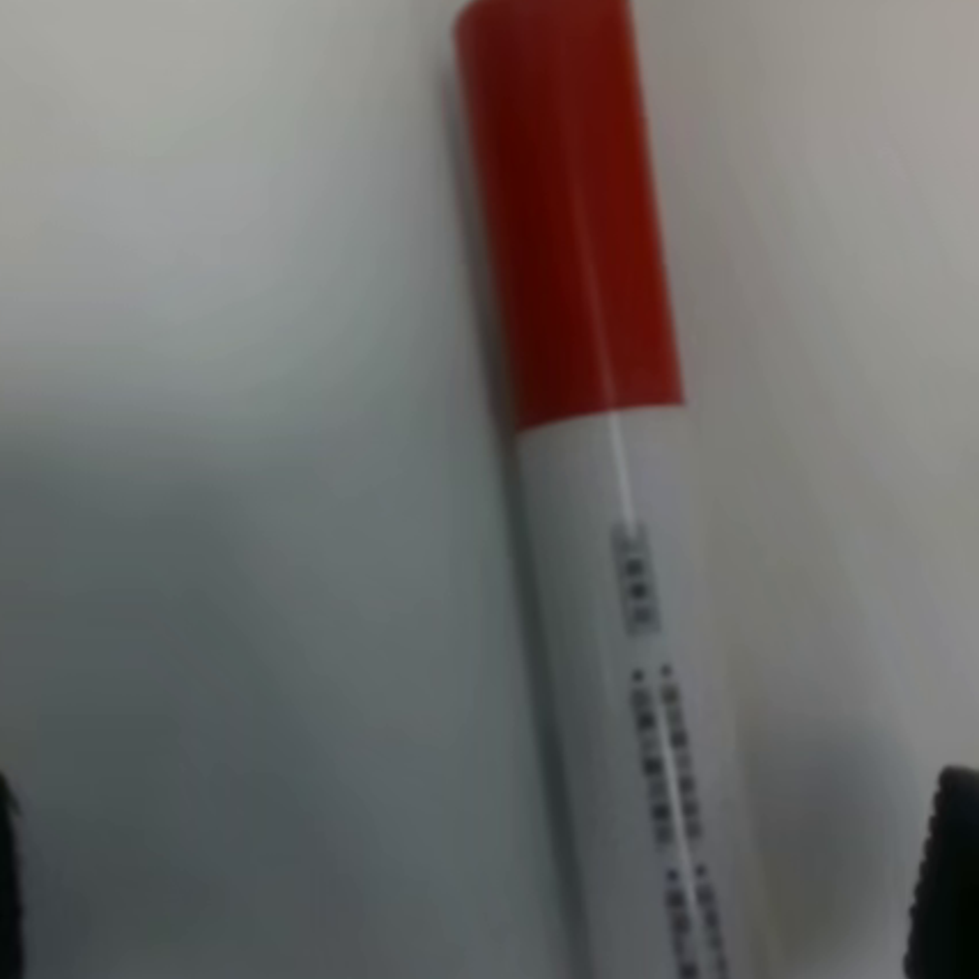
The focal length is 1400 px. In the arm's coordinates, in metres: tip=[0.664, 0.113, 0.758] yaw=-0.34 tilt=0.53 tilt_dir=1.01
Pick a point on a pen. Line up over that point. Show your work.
Pen: at (621, 568)
Spot straight below the gripper: (456, 857)
Gap right in the image ≈ 0.011 m
Gap up in the image ≈ 0.025 m
Image right, in the arm's axes = (cos(yaw), sin(yaw)) = (cos(-0.34), sin(-0.34)) = (0.943, -0.333)
Image up, in the arm's axes = (-sin(yaw), cos(yaw)) = (0.333, 0.943)
Move = gap right × image right + gap up × image up = 0.011 × (0.943, -0.333) + 0.025 × (0.333, 0.943) = (0.019, 0.020) m
Goal = tip + move = (0.664, 0.113) + (0.019, 0.020) = (0.683, 0.133) m
Length of the move = √(0.019² + 0.020²) = 0.028 m
Lined up to begin with (within 0.02 m)? 0.028 ≥ 0.02, so no
